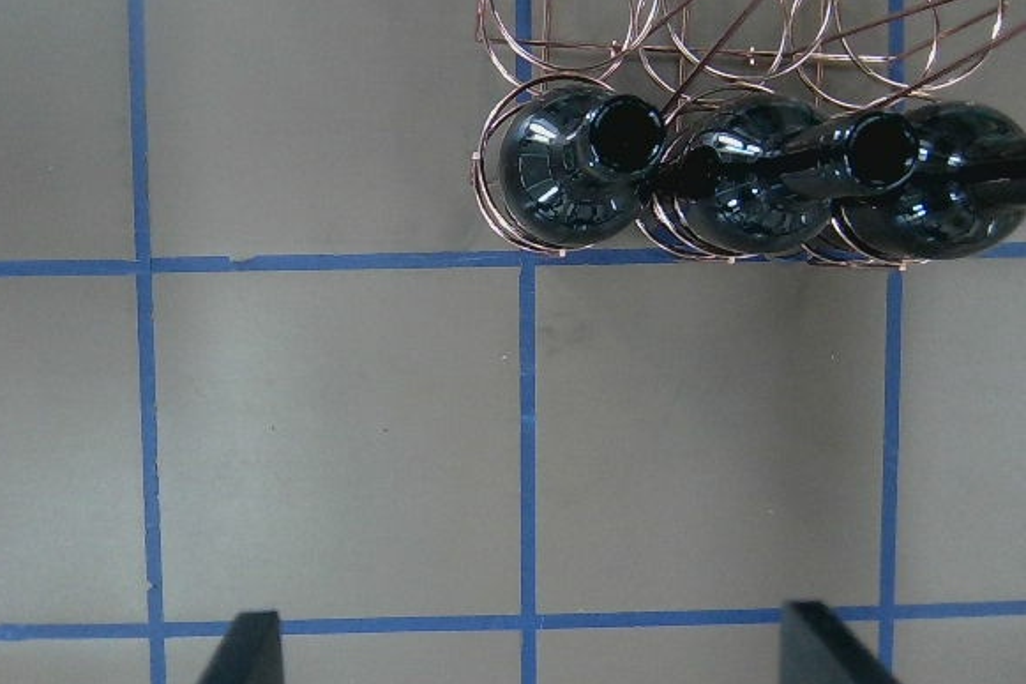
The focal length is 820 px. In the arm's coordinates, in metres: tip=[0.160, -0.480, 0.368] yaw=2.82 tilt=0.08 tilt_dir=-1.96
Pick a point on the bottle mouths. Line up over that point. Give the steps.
Bottle mouths: at (622, 136)
Where the gripper would land: (483, 406)
Gap right in the picture ≈ 0.042 m
Gap up in the picture ≈ 0.117 m
Picture right, in the arm's axes = (cos(yaw), sin(yaw)) = (cos(2.82), sin(2.82)) = (-0.949, 0.316)
Picture up, in the arm's axes = (-sin(yaw), cos(yaw)) = (-0.316, -0.949)
Move = gap right * picture right + gap up * picture up = 0.042 * (-0.949, 0.316) + 0.117 * (-0.316, -0.949) = (-0.077, -0.098) m
Goal = tip + move = (0.160, -0.480) + (-0.077, -0.098) = (0.083, -0.578) m
Length of the move = sqrt((-0.077)^2 + (-0.098)^2) = 0.125 m
Lined up to begin with (within 0.02 m)? 0.125 >= 0.02, so no
